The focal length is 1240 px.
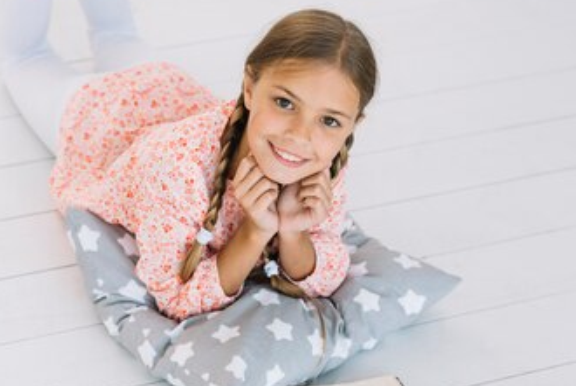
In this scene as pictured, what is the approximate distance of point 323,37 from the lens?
4.74 ft

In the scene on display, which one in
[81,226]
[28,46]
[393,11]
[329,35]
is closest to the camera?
[329,35]

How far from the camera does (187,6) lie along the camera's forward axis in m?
2.41

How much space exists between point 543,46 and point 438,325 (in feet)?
2.74

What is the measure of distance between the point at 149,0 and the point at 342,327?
1.00 metres

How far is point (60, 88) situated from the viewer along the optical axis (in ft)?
6.53

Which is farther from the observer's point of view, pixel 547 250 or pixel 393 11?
pixel 393 11

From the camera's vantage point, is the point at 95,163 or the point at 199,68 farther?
the point at 199,68

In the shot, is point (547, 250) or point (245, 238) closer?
point (245, 238)

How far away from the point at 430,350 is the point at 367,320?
110 millimetres

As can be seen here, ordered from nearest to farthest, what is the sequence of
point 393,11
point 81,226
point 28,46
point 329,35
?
point 329,35
point 81,226
point 28,46
point 393,11

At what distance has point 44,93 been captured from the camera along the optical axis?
200cm

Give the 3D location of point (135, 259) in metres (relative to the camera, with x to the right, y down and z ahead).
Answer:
(-0.22, 0.09, 1.76)

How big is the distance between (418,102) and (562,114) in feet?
0.83

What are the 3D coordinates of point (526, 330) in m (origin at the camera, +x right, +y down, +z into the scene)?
(0.34, 0.20, 1.77)

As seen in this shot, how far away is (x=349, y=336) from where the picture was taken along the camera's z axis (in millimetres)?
1658

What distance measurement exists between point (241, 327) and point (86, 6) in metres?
0.76

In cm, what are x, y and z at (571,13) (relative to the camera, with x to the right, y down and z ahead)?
(56, -35, 252)

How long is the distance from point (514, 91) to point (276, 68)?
909mm

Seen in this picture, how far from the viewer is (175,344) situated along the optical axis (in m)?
1.61

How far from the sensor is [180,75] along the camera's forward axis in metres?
1.93

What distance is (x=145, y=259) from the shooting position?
5.42ft

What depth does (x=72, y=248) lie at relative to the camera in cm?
184
